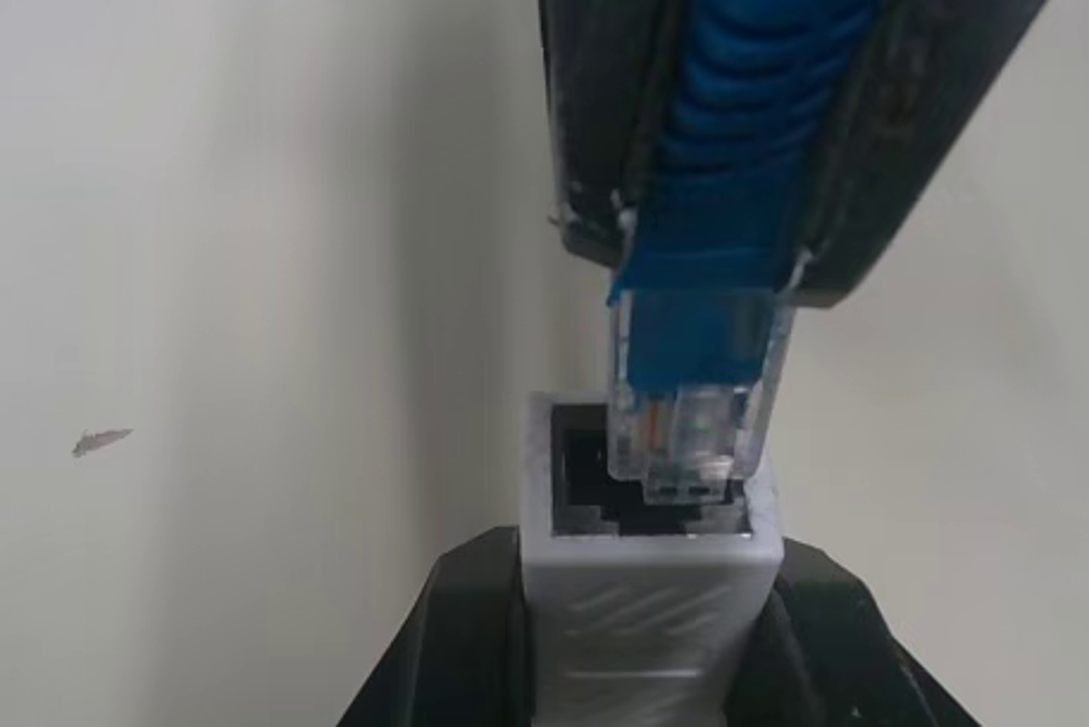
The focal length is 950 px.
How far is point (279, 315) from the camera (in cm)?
12.7
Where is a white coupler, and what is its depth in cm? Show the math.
Location: (646, 609)
Opposite edges: (523, 566), (780, 566)
Span in pixels = 780 - 523 = 257 px
Actual span ≈ 2.0 cm
Depth = focal length · actual span / span in pixels = 950 · 2.0 / 257 = 7.4 cm
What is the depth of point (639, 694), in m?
0.090
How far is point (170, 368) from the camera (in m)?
0.122
